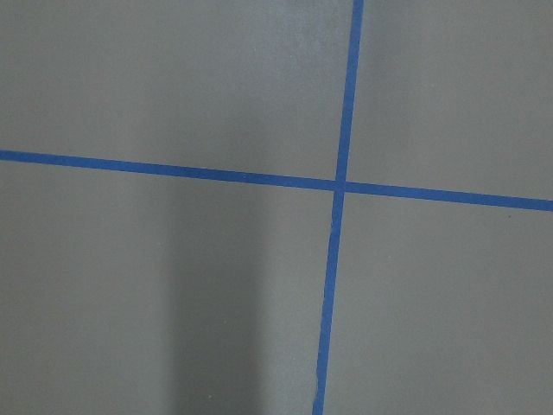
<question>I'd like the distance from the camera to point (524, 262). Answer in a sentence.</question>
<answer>It's roughly 38.2 cm from the lens.</answer>
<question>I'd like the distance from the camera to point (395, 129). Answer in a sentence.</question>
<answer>It's roughly 38.6 cm from the lens.</answer>
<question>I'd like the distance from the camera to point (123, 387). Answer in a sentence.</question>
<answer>It's roughly 40.1 cm from the lens.</answer>
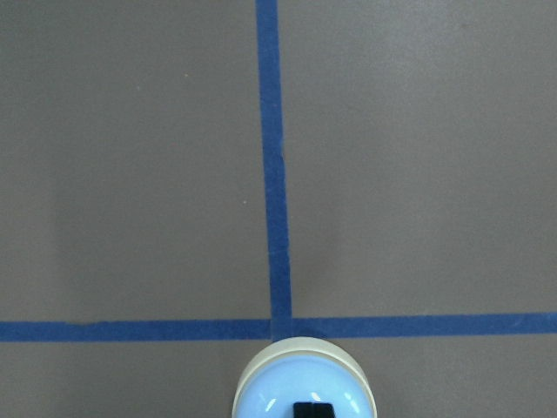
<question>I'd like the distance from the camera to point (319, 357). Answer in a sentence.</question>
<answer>It's roughly 17.1 cm from the lens.</answer>
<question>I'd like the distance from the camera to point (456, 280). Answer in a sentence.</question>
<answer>It's roughly 18.6 cm from the lens.</answer>
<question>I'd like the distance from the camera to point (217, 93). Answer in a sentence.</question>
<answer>It's roughly 18.6 cm from the lens.</answer>
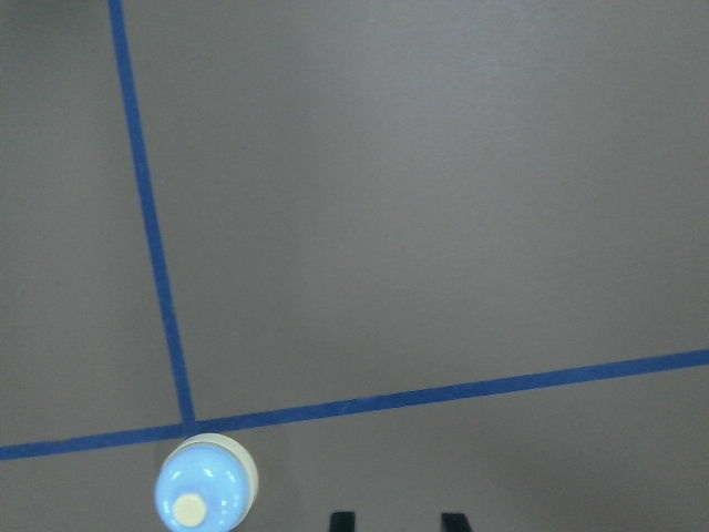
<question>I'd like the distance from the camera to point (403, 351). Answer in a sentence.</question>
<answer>It's roughly 34.1 cm from the lens.</answer>
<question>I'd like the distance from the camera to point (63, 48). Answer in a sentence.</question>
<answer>It's roughly 35.4 cm from the lens.</answer>
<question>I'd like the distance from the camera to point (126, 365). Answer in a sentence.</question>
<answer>It's roughly 35.5 cm from the lens.</answer>
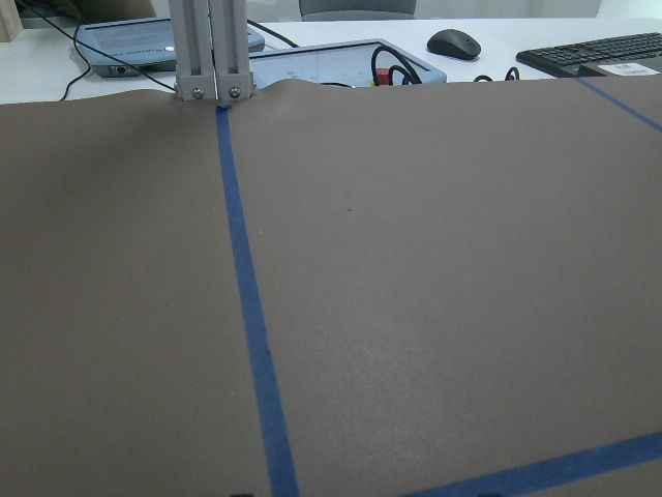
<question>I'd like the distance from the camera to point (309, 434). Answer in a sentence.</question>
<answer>It's roughly 20.9 cm from the lens.</answer>
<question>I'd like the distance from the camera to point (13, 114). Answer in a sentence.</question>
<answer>It's roughly 43.4 cm from the lens.</answer>
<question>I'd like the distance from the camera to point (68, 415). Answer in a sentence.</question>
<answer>It's roughly 20.8 cm from the lens.</answer>
